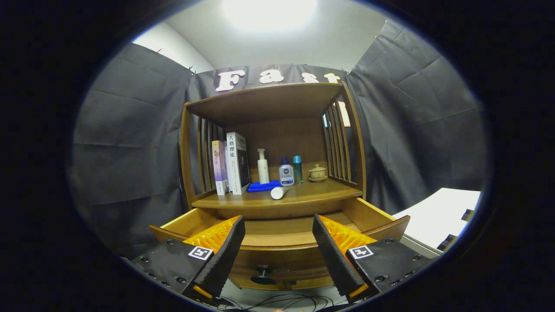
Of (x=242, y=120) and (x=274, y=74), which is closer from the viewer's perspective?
(x=242, y=120)

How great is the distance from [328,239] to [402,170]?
1.003m

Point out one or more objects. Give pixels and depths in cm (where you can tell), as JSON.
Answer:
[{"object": "lidded cup", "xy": [318, 173], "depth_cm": 59.6}, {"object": "white pump bottle", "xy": [262, 167], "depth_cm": 60.1}, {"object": "small blue-capped bottle", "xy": [286, 172], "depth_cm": 59.0}, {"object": "white table", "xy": [438, 216]}, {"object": "folded blue cloth", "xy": [263, 186], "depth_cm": 54.6}, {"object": "countertop", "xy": [312, 196], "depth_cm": 40.2}]

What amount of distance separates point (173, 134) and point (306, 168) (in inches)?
38.96

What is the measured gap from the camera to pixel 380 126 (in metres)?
0.926

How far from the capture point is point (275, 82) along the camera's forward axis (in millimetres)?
1131

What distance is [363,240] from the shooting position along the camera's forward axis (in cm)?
7.9

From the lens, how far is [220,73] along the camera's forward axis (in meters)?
1.100

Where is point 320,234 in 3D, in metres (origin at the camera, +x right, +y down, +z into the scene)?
(0.036, 0.076, 0.110)

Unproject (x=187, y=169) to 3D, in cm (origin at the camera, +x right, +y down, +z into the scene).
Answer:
(-30.2, 2.9, 38.7)

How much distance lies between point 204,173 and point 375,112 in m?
1.338

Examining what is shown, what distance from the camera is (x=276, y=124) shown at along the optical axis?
0.706 metres

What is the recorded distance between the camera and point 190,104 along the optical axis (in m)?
0.381

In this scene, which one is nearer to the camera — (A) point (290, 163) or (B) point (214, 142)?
(B) point (214, 142)

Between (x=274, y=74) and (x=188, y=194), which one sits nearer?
(x=188, y=194)

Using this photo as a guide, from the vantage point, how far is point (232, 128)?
709 mm

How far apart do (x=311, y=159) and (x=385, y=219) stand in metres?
0.510

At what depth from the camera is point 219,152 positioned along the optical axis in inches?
19.67
